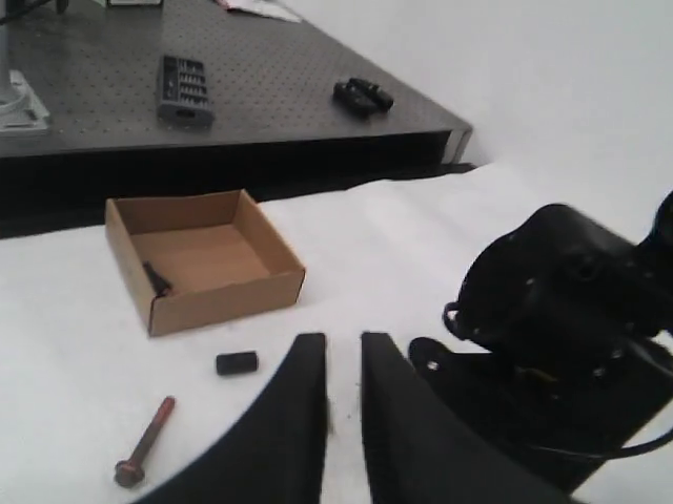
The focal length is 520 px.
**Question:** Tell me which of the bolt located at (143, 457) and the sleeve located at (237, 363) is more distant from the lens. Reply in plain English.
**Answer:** Between the bolt located at (143, 457) and the sleeve located at (237, 363), the more distant from the lens is the sleeve.

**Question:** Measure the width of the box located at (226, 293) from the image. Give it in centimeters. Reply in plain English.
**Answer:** The real width of the box located at (226, 293) is roughly 15.8 cm.

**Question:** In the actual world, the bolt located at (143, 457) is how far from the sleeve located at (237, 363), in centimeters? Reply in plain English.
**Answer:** A string stretched from the bolt located at (143, 457) to the sleeve located at (237, 363) would measure 10.3 cm.

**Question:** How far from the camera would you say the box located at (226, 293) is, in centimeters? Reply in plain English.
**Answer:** The box located at (226, 293) has a depth from the camera of 46.9 cm.

